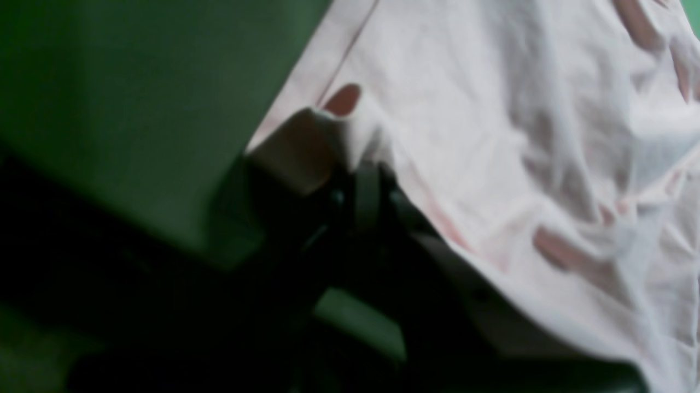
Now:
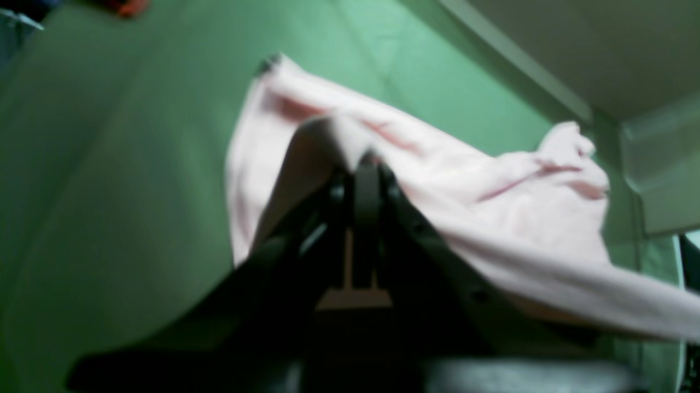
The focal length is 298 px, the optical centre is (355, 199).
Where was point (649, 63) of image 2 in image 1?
out of view
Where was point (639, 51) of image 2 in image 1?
out of view
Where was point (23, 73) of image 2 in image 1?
out of view
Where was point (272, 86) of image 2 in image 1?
out of view
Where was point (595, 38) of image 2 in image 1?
out of view
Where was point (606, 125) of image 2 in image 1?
out of view
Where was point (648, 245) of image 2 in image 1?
out of view
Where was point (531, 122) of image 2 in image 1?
out of view
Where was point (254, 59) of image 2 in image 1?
out of view
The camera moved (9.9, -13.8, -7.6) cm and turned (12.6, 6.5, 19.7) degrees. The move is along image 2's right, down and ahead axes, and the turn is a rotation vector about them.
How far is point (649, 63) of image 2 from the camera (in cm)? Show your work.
Match in image 1: out of view, so can't triangulate
Depth by eye ~ 57.0 cm
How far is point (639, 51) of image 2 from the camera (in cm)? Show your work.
Match in image 1: out of view, so can't triangulate
Depth by eye ~ 55.9 cm
